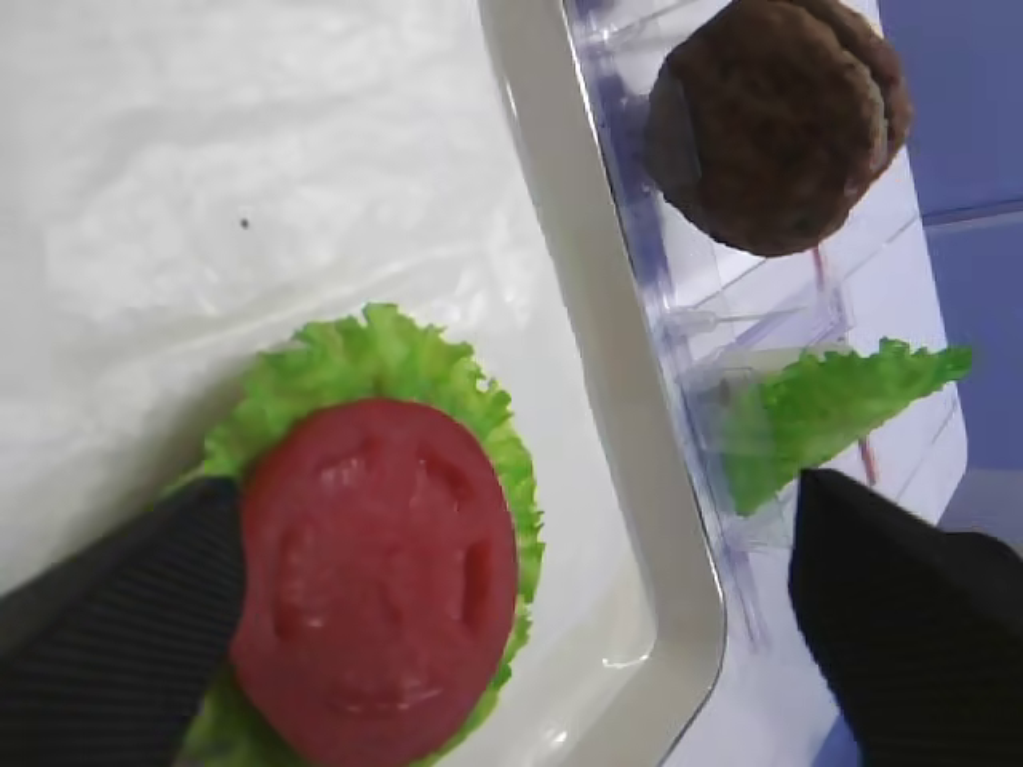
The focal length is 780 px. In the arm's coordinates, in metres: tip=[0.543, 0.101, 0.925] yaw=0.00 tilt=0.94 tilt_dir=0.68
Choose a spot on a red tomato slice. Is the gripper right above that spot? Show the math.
Red tomato slice: pixel (374, 576)
Where the gripper would land: (288, 515)
Offset right in the image ≈ 0.023 m
Offset up in the image ≈ -0.014 m
Image right, in the arm's axes = (cos(yaw), sin(yaw)) = (cos(0.00), sin(0.00)) = (1.000, 0.000)
Image up, in the arm's axes = (-sin(yaw), cos(yaw)) = (0.000, 1.000)
Move = offset right * image right + offset up * image up = 0.023 * (1.000, 0.000) + (-0.014) * (0.000, 1.000) = (0.023, -0.014) m
New position = tip + move = (0.543, 0.101) + (0.023, -0.014) = (0.566, 0.087) m
Distance to move = sqrt(0.023^2 + (-0.014)^2) = 0.027 m
Lined up (within 0.02 m)? 0.027 >= 0.02, so no
